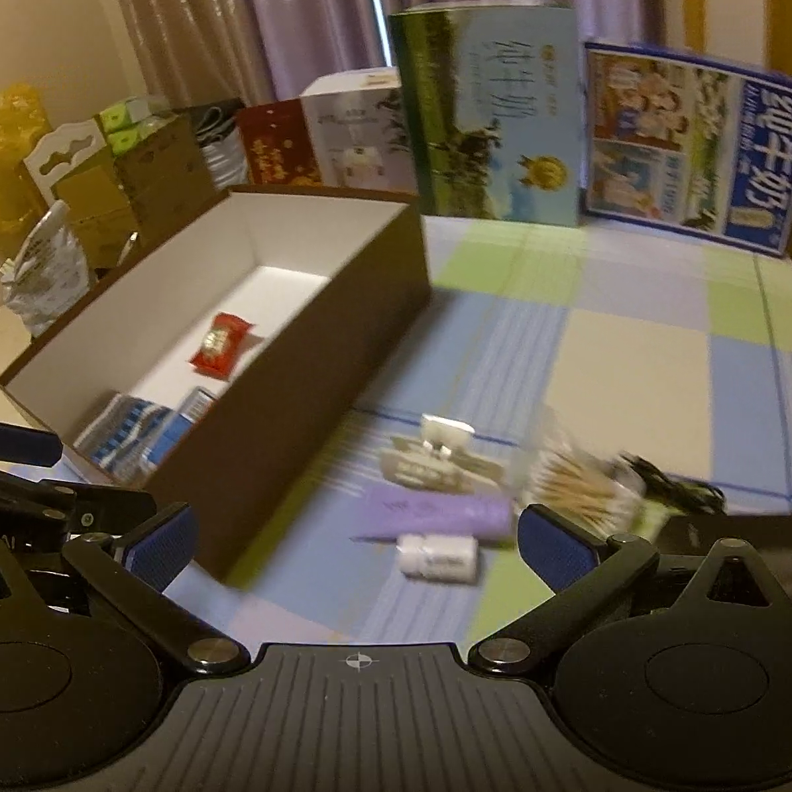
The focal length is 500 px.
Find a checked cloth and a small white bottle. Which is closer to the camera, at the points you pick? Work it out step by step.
Checked cloth: at (637, 361), depth ≈ 38.4 cm
Small white bottle: at (439, 557), depth ≈ 28.4 cm
Comparison: 28.4 < 38.4
Closer: small white bottle
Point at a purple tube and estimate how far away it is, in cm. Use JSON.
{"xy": [439, 517], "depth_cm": 30.8}
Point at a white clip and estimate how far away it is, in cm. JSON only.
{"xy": [445, 449], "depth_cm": 31.9}
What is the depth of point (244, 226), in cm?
56.1
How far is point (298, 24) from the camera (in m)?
1.26
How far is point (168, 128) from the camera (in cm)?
119.4
